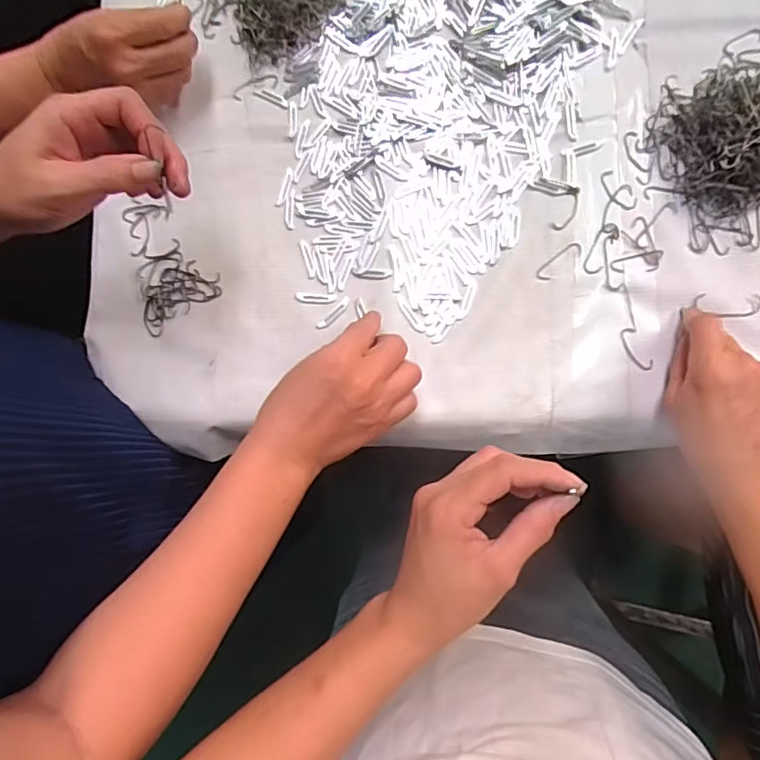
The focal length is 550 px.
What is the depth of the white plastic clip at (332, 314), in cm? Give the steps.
Endpoints: (318, 329), (349, 298)
Actual size ≈ 3.6 cm
Size in the image = sqrt((349 - 318)^2 + (329 - 298)^2) = 44 px
Depth = focal length * actual size / size in the image = 550 * 3.6 / 44 = 45.0 cm
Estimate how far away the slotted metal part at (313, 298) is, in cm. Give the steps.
Endpoints: (294, 297), (336, 300)
Actual size ≈ 3.5 cm
Size in the image = sqrt((336 - 294)^2 + (300 - 297)^2) = 42 px
Depth = focal length * actual size / size in the image = 550 * 3.5 / 42 = 45.8 cm
